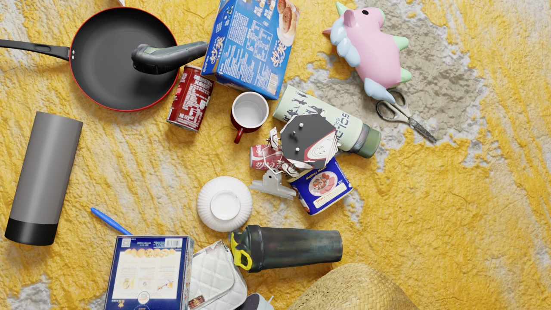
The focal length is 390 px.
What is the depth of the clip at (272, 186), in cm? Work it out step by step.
Opposite edges: (252, 180), (296, 192)
Physical span parallel to the image plane ≈ 9.2 cm
Apparent span = √((296 - 252)² + (192 - 180)²) = 46 px
Depth = focal length × physical span / apparent span = 390 × 9.2 / 46 = 78.0 cm
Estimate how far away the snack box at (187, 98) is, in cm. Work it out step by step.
Opposite edges: (201, 67), (180, 126)
Physical span parallel to the image plane ≈ 12.8 cm
Apparent span = √((201 - 180)² + (126 - 67)²) = 63 px
Depth = focal length × physical span / apparent span = 390 × 12.8 / 63 = 79.2 cm
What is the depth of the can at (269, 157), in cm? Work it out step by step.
Opposite edges: (249, 159), (285, 159)
Physical span parallel to the image plane ≈ 7.5 cm
Apparent span = 285 - 249 = 36 px
Depth = focal length × physical span / apparent span = 390 × 7.5 / 36 = 81.2 cm
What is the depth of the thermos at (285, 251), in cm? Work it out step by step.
Opposite edges: (230, 248), (342, 248)
Physical span parallel to the image plane ≈ 22.9 cm
Apparent span = 342 - 230 = 112 px
Depth = focal length × physical span / apparent span = 390 × 22.9 / 112 = 79.7 cm
